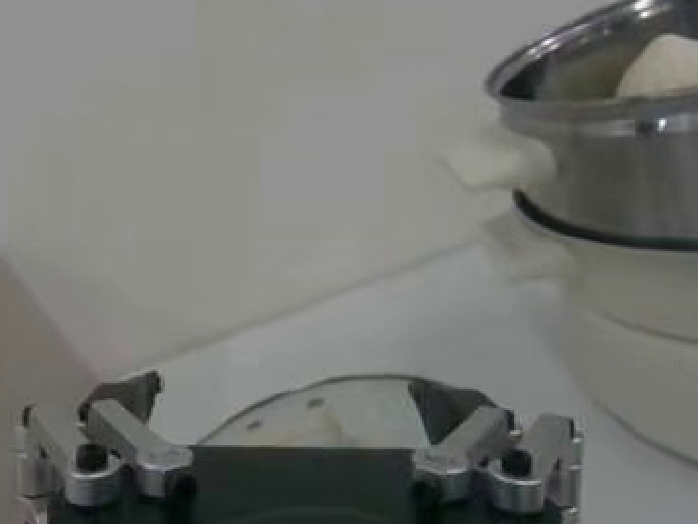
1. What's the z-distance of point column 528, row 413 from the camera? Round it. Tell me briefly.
Maybe 47 centimeters.
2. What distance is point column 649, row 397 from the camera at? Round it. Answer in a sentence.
The camera is 38 centimeters from point column 649, row 397.
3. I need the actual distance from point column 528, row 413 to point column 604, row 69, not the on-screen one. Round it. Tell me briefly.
Just about 24 centimeters.
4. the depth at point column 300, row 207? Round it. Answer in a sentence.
It's about 68 centimeters away.
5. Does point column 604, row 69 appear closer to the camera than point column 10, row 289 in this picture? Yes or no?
yes
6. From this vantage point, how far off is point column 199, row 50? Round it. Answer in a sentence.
I'd say 61 centimeters.
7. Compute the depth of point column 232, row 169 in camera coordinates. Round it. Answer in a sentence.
Point column 232, row 169 sits about 66 centimeters away.
